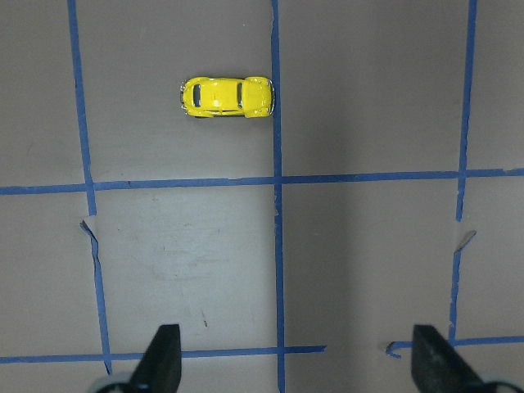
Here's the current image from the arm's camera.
[INFO] the car near <206, 97> relative to gripper: 0.081 m left / 0.145 m up / 0.307 m forward
